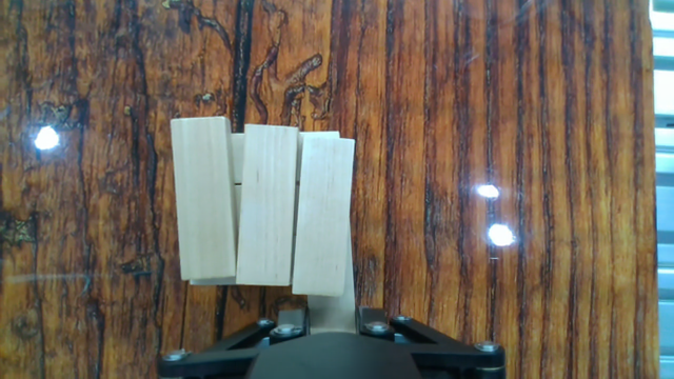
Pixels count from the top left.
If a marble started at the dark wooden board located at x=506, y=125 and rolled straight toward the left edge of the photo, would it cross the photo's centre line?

Yes.

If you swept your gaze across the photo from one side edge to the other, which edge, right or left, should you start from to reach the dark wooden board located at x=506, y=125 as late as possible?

Left.

